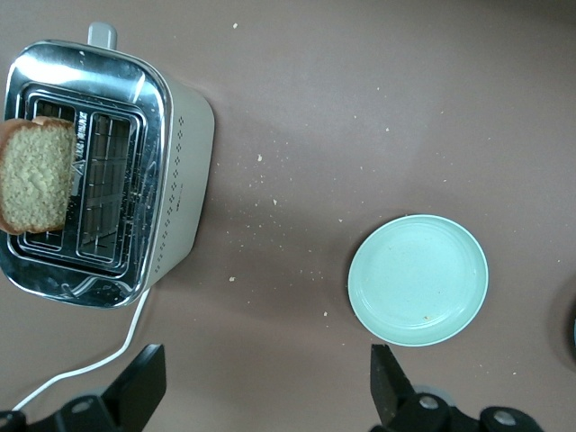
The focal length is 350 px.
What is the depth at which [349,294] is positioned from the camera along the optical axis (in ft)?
1.663

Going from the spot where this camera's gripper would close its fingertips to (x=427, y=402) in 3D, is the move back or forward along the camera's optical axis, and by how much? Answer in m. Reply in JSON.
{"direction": "back", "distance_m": 0.062}

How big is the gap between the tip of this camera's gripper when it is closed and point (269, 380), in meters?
0.443

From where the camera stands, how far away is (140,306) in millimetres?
540

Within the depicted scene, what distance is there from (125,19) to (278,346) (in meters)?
0.519

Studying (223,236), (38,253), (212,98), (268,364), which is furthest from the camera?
(268,364)

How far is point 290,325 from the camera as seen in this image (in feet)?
1.775

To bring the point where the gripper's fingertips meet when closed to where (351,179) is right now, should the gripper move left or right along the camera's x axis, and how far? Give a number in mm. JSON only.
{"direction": "right", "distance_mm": 96}

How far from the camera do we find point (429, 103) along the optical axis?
474mm

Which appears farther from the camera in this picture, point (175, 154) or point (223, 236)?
point (223, 236)

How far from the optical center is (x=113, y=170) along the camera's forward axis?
0.345m

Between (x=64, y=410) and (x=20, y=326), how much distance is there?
598 millimetres

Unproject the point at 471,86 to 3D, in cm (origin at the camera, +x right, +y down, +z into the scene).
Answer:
(24.3, -18.0, 46.7)

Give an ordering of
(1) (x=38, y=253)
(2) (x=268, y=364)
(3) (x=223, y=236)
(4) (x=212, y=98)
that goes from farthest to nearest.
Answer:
(2) (x=268, y=364)
(3) (x=223, y=236)
(4) (x=212, y=98)
(1) (x=38, y=253)

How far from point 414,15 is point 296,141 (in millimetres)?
224

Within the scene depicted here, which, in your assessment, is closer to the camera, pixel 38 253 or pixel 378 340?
pixel 38 253

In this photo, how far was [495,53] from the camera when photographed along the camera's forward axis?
0.459m

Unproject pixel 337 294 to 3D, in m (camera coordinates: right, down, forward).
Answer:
(0.070, 0.113, 0.529)

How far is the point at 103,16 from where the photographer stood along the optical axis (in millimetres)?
468

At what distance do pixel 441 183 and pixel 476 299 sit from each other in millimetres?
179

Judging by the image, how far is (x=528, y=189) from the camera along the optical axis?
0.490 m

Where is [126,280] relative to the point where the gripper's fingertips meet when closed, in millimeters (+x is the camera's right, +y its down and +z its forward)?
(-153, -2, 179)

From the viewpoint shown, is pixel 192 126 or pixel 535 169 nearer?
pixel 192 126

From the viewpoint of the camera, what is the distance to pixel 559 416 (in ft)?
1.819

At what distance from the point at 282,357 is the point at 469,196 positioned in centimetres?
37.3

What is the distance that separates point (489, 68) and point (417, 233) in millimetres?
240

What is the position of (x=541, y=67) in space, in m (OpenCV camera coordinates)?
(0.333, -0.203, 0.460)
